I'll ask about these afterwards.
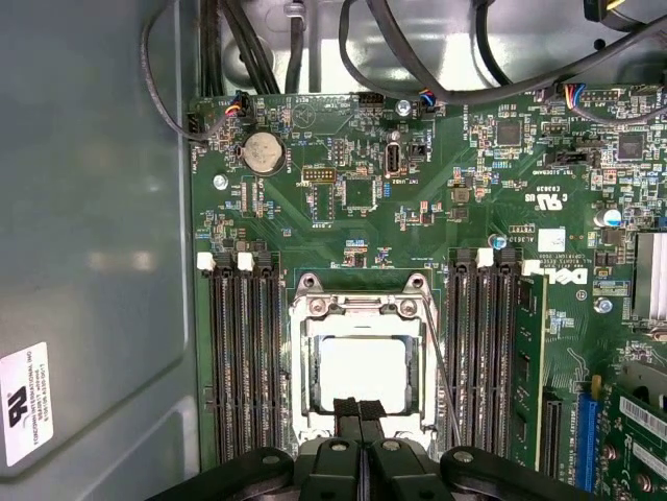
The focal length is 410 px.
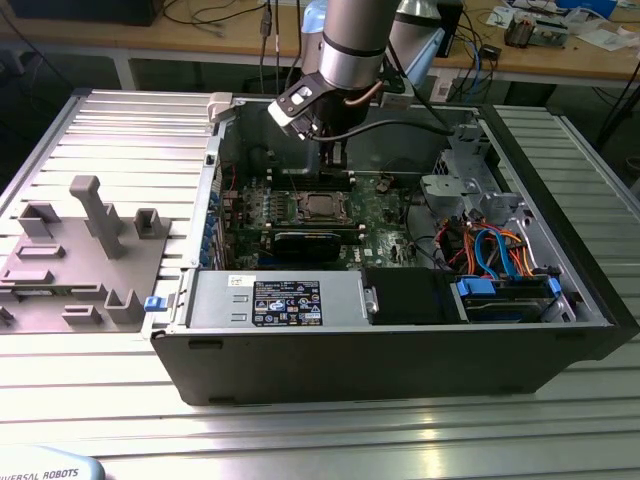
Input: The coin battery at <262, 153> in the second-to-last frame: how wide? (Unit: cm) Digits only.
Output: 2.0
